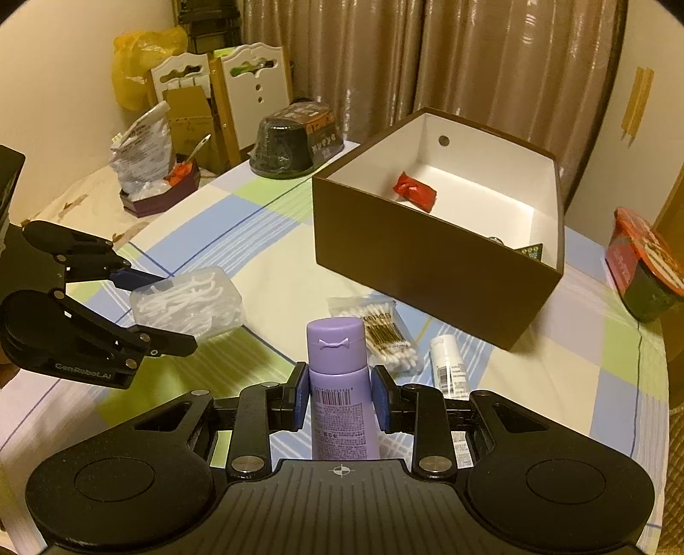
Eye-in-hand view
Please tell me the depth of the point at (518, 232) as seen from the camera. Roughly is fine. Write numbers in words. Forty-three centimetres
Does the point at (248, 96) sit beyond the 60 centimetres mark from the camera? Yes
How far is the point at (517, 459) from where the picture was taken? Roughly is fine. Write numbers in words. Five centimetres
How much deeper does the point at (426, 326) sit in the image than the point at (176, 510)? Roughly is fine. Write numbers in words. Twenty-seven centimetres
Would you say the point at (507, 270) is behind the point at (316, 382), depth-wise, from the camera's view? Yes
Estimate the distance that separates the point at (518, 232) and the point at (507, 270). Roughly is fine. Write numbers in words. Twenty-five centimetres
